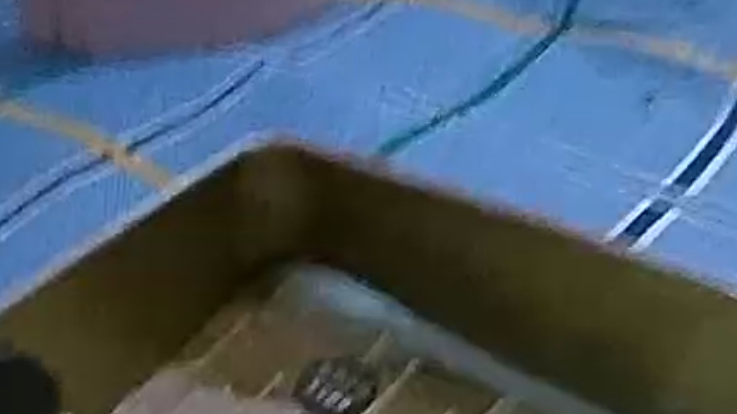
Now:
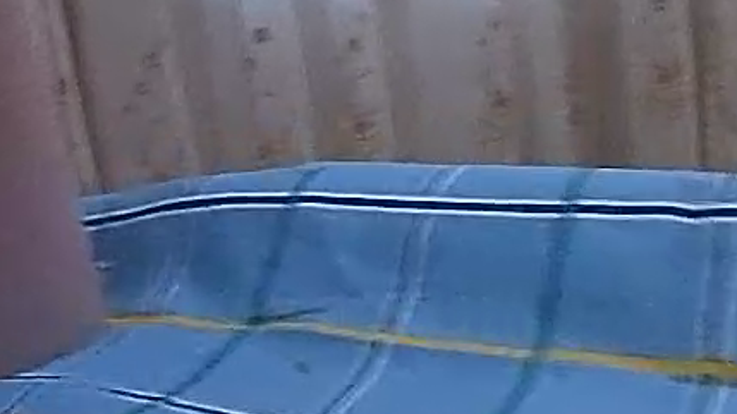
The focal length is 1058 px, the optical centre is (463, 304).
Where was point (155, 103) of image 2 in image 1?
out of view
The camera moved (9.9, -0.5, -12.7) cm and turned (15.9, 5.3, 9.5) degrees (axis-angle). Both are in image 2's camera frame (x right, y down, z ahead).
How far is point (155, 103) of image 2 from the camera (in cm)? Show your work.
Match in image 1: out of view, so can't triangulate
Estimated depth: about 114.9 cm
